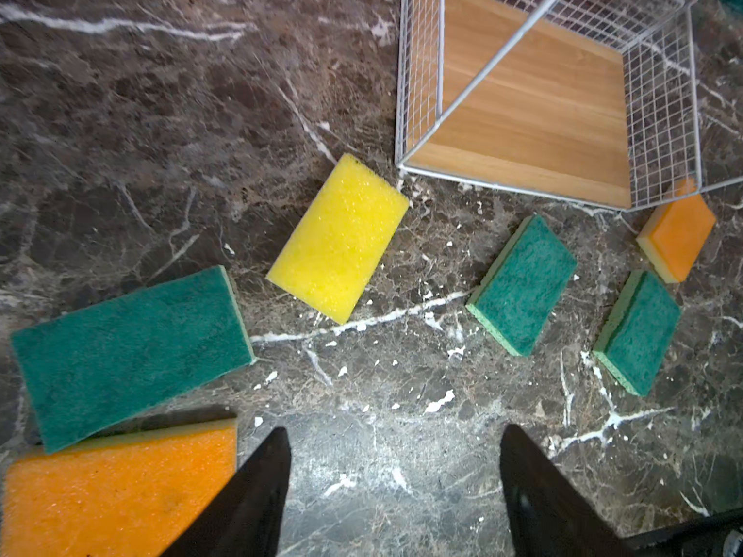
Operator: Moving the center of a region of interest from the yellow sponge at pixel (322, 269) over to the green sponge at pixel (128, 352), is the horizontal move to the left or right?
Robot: Left
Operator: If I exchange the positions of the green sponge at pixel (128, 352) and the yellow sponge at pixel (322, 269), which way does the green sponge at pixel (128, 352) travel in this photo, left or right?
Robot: Right
